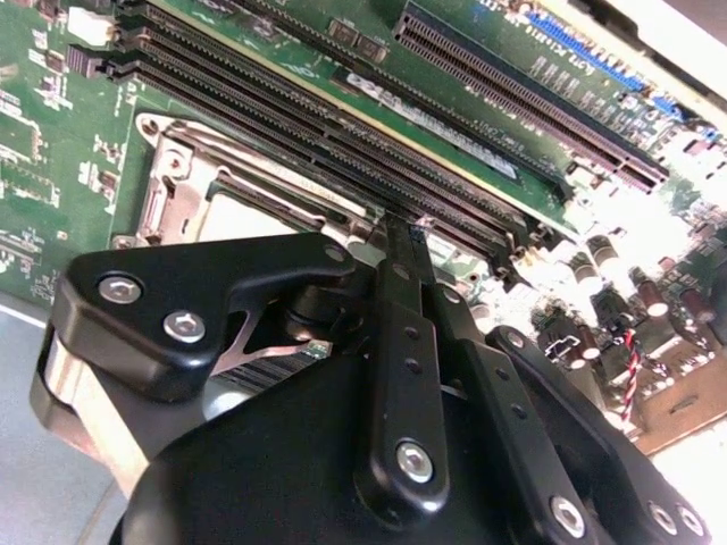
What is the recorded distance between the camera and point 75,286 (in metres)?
0.069

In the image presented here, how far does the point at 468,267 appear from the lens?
16.9 centimetres

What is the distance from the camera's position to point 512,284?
148 millimetres

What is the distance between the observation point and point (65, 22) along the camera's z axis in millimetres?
134

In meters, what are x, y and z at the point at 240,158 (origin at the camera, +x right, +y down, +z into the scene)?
(-0.041, -0.038, 0.151)

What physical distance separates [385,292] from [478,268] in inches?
2.87

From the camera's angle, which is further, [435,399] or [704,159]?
[704,159]

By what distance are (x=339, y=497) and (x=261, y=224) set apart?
11.4 centimetres

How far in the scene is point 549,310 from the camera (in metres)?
0.176

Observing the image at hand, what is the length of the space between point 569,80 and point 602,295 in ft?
0.271

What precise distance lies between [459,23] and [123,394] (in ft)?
0.391

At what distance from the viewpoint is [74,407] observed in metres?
0.075

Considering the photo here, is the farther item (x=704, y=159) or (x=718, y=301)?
(x=718, y=301)

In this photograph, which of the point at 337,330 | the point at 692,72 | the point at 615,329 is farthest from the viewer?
the point at 615,329

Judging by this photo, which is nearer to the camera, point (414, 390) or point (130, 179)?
point (414, 390)

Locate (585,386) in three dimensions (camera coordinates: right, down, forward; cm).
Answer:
(9.1, 4.7, 18.1)

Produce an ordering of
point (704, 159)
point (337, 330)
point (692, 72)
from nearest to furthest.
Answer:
point (692, 72)
point (337, 330)
point (704, 159)

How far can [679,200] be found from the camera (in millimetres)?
144

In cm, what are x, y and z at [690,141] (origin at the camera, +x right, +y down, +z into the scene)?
(9.8, -3.8, 13.2)

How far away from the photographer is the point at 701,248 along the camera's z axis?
0.153 m

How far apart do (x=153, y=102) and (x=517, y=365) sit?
0.445ft

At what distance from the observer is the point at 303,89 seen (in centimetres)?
13.1

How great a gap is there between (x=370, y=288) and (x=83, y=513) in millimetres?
149
